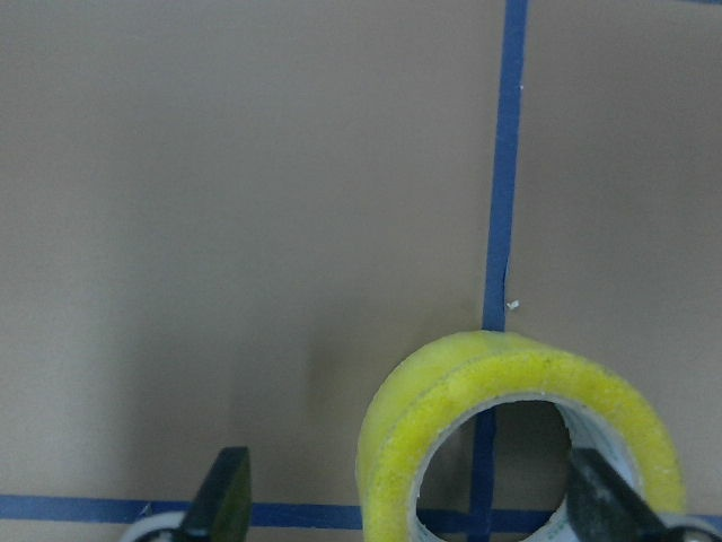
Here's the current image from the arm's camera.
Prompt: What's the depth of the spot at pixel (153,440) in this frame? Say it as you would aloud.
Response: Nine inches

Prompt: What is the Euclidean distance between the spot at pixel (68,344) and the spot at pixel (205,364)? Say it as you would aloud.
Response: Two inches

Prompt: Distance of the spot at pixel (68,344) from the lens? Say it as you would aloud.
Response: Nine inches

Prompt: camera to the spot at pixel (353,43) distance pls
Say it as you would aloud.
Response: Nine inches

